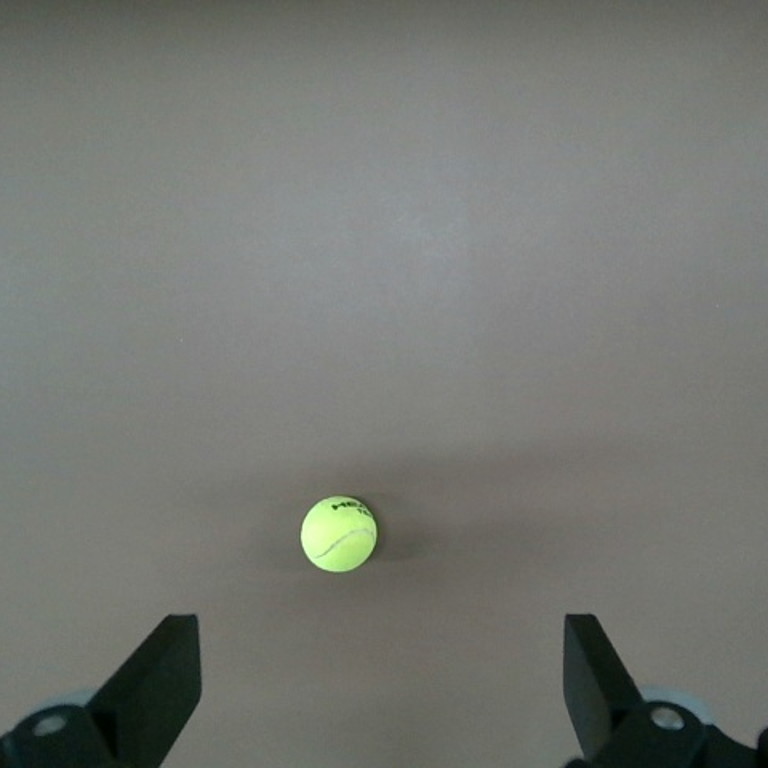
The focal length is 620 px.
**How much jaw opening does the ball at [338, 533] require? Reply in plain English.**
I'd say 70 millimeters.

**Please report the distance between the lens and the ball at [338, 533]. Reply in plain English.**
I'd estimate 549 millimeters.

